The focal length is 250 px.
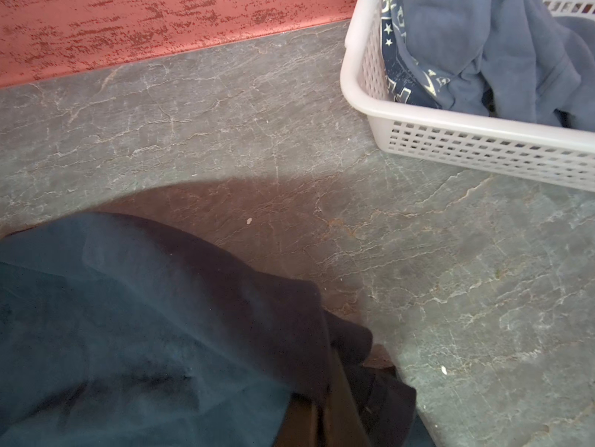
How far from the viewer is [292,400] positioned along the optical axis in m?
0.070

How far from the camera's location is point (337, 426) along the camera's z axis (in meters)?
0.061

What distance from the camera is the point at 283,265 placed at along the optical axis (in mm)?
270

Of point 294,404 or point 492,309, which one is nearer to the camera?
point 294,404

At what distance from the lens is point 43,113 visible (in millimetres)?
422

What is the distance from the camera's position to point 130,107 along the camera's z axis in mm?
390

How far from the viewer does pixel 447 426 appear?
200 millimetres

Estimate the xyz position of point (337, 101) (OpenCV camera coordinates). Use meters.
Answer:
(0.053, -0.149, 0.322)

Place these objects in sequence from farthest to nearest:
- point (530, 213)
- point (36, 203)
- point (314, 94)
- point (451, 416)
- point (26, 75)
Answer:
point (26, 75) > point (36, 203) > point (314, 94) > point (530, 213) > point (451, 416)

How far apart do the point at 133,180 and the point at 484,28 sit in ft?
1.319

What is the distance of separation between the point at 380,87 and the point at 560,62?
15.0cm

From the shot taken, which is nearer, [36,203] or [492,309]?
[492,309]

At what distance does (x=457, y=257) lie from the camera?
0.237 m

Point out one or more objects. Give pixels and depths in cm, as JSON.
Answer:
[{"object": "white perforated basket", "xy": [505, 131], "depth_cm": 15.6}]

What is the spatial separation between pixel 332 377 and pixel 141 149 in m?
0.387

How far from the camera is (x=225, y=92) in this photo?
1.194 feet

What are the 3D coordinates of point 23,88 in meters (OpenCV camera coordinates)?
(-0.459, -0.214, 0.453)

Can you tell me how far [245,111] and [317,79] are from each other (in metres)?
0.106
